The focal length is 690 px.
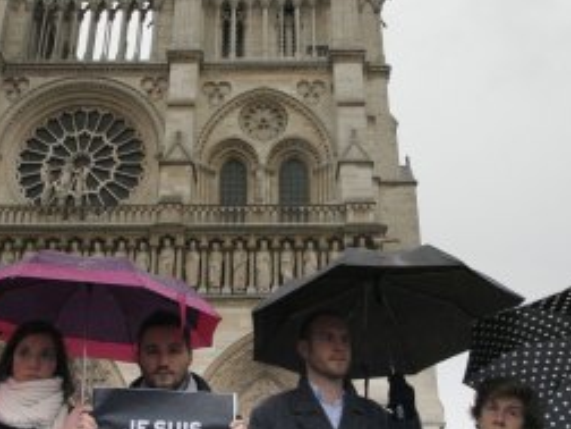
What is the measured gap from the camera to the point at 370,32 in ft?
69.4

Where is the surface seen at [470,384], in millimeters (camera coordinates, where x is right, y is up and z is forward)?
(868, -809, 3291)

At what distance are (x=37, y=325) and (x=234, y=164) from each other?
53.6ft

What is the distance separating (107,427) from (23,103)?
1850cm

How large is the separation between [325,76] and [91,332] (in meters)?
16.7

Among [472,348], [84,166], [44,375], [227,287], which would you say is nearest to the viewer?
[44,375]

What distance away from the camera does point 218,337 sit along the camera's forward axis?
15.0m

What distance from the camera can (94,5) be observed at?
71.5 feet

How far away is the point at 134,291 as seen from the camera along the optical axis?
373 centimetres

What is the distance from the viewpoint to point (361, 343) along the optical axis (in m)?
3.63

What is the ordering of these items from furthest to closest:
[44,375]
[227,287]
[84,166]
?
[84,166] → [227,287] → [44,375]

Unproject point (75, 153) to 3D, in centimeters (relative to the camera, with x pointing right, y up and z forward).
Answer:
(-595, 172, 1928)

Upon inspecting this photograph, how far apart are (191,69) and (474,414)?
1741cm

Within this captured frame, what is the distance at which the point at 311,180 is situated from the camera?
1874 cm

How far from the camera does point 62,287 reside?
152 inches

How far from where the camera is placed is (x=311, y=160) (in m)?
18.8

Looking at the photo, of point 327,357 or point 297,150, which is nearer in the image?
point 327,357

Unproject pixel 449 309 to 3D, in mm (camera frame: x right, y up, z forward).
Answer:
(872, -515, 3746)

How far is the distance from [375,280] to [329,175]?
14950mm

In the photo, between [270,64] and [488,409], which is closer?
[488,409]

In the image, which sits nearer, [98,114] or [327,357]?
[327,357]

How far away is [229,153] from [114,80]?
4.12 metres

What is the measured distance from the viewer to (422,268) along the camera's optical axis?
337cm
